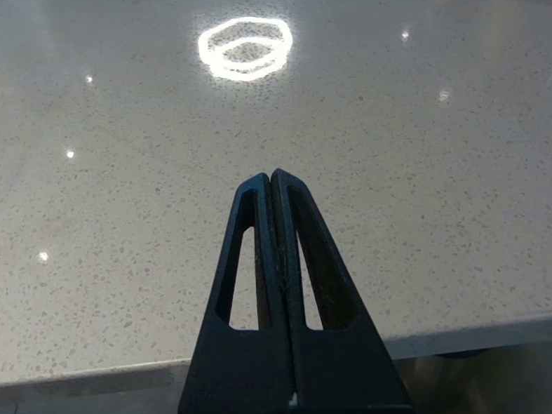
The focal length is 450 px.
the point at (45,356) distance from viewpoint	279 millimetres
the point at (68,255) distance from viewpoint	330 millimetres
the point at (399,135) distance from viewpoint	393 millimetres
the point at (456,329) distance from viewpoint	278 millimetres
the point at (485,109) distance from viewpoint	407 millimetres
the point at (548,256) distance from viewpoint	307 millimetres
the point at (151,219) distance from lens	348 millimetres
